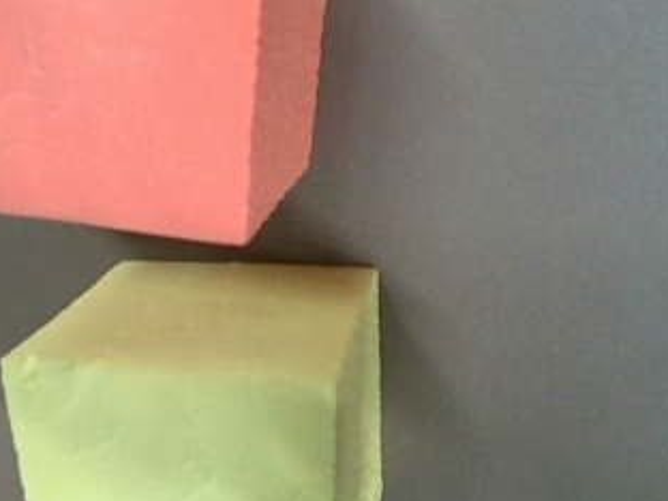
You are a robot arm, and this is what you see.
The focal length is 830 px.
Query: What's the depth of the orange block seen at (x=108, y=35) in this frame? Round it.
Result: ~0.12 metres
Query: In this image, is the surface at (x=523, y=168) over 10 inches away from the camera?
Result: No
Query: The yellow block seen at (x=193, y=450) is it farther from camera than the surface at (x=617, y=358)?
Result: No
